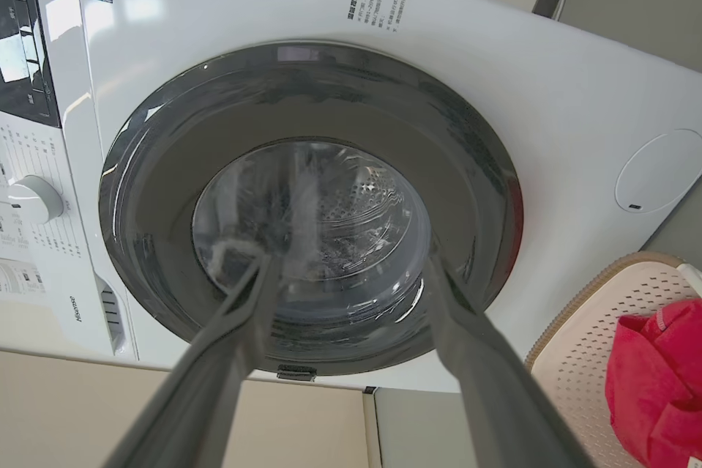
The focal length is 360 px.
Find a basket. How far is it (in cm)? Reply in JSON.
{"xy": [648, 280], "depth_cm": 36.6}
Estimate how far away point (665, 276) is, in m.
0.355
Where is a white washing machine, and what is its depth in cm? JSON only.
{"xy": [293, 102], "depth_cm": 31.2}
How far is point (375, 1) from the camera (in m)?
0.294
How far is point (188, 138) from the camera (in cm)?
33.9
